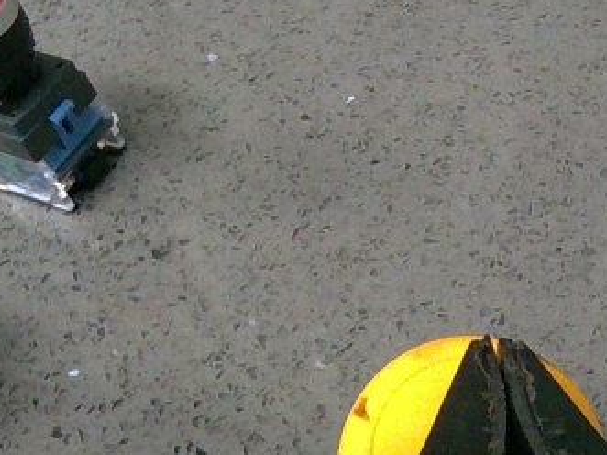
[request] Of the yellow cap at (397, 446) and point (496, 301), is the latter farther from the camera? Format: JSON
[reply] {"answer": true}
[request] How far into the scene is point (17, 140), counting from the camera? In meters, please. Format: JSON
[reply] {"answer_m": 0.208}
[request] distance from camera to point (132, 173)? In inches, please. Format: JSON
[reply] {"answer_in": 9.5}
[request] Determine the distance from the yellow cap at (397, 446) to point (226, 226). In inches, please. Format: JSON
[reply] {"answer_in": 5.1}
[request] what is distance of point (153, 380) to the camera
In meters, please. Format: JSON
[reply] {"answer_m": 0.200}
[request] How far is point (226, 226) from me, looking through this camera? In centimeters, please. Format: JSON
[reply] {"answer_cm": 22.5}
